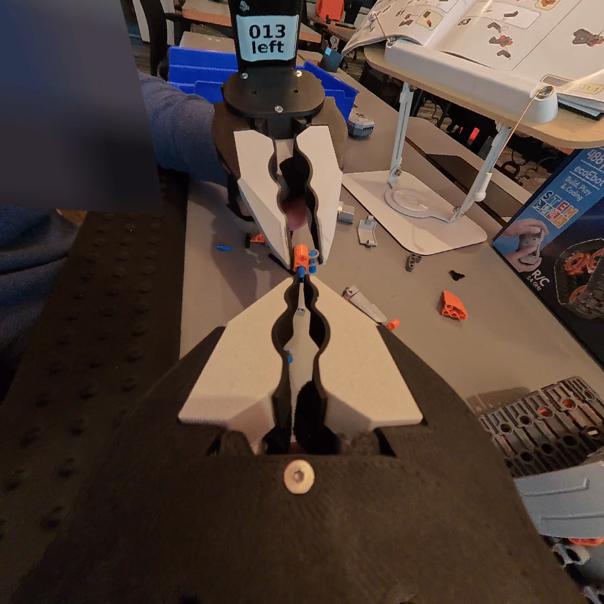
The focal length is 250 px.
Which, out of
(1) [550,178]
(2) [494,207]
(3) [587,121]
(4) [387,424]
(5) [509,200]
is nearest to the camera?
(4) [387,424]

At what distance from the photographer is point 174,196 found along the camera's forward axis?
12.48 inches

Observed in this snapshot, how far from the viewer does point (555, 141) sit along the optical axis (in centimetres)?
23.3

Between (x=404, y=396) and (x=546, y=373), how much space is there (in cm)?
28.7

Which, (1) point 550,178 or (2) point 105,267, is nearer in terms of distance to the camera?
(2) point 105,267

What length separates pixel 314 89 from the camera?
0.608 ft

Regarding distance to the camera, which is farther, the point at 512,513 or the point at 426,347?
the point at 426,347

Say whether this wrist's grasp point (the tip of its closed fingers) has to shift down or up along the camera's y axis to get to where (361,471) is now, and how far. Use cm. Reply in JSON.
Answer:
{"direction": "down", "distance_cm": 4.8}

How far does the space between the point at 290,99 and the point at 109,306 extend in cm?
21.1

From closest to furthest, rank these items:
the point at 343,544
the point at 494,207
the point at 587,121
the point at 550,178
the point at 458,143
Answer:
the point at 343,544 → the point at 587,121 → the point at 550,178 → the point at 494,207 → the point at 458,143

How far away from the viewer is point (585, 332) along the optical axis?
0.914ft

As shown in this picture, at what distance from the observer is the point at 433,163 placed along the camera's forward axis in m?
0.576

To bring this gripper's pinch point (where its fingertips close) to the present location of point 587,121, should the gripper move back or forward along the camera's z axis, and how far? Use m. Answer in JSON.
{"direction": "forward", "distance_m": 0.069}

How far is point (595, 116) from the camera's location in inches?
8.52

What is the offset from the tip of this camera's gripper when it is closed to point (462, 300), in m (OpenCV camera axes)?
(0.191, 0.013, 0.150)

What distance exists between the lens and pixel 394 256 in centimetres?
33.6

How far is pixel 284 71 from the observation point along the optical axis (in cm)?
18.9

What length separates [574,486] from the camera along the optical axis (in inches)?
4.42

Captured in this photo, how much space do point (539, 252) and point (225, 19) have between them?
6.287ft

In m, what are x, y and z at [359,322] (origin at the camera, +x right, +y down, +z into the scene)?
(0.022, 0.008, 0.096)

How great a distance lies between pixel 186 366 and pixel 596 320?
0.398 meters

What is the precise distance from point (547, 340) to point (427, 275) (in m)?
0.142

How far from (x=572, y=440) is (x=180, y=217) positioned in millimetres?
383

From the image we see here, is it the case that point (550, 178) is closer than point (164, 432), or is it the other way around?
point (164, 432)

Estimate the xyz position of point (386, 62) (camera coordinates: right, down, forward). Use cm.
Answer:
(10.9, -31.0, 32.8)

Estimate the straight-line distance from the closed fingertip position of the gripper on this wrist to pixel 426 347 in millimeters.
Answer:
170

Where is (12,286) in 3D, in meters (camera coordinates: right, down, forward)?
(-0.215, -0.012, 0.189)
